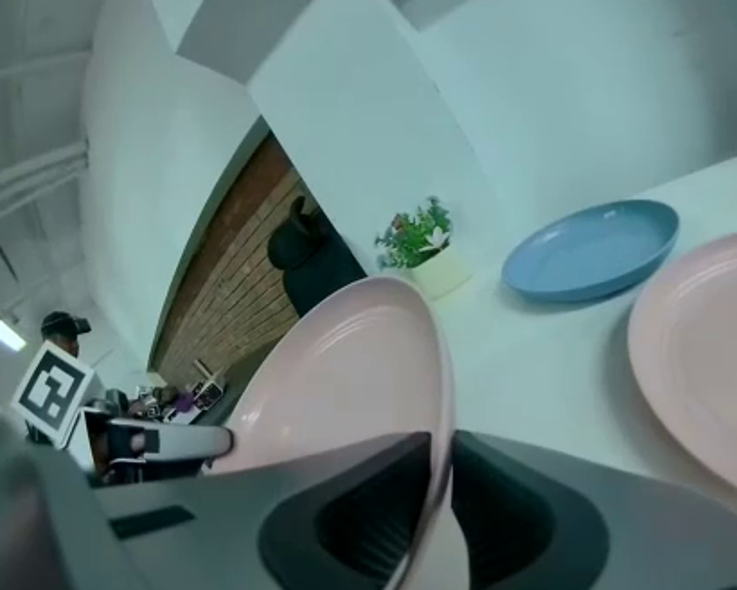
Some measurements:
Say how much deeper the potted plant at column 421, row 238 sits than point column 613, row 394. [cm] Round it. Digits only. 37
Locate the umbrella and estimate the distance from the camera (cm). No umbrella in this image.
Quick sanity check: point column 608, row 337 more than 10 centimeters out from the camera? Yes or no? Yes.
